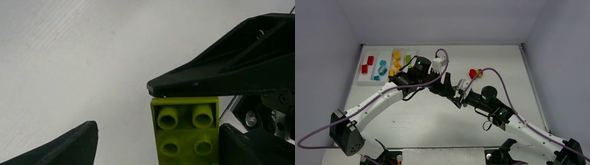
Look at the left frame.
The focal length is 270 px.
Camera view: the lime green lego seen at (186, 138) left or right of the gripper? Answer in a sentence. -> In the photo, the lime green lego seen at (186, 138) is found to the right of the gripper.
